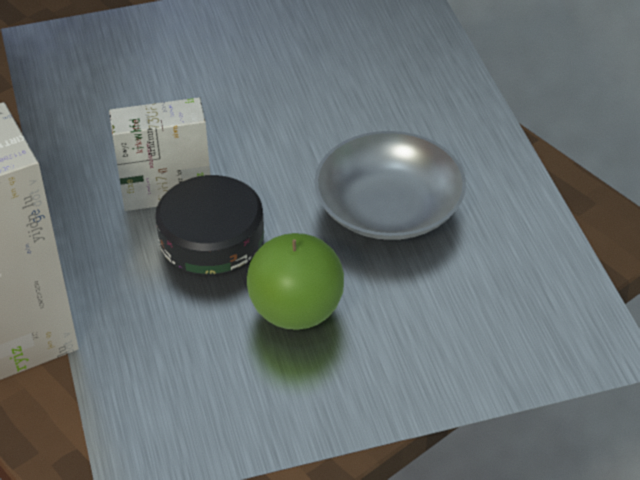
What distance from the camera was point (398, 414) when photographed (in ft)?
3.258

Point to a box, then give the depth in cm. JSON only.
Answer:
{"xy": [158, 148], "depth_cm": 109.7}

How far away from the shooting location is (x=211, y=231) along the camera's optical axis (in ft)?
3.522

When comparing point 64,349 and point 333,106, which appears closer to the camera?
point 64,349

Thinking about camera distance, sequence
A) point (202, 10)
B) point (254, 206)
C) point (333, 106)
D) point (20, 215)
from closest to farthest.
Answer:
point (20, 215) → point (254, 206) → point (333, 106) → point (202, 10)

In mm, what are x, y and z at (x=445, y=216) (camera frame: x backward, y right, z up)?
(-1093, 99, 19)

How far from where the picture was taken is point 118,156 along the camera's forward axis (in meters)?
1.095

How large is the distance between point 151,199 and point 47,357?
6.86 inches

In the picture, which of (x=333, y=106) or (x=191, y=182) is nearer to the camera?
(x=191, y=182)

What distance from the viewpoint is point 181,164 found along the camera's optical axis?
3.655 ft

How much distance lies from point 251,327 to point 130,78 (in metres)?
0.321

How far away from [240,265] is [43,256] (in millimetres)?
184

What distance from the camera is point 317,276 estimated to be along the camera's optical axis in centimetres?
100.7

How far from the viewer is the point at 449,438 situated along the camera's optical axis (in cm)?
172.2

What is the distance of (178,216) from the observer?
108.5 centimetres

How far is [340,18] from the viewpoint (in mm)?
1317

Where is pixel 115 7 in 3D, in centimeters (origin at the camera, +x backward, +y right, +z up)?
(-133.4, -19.7, 22.4)

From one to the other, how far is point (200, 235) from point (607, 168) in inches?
44.12
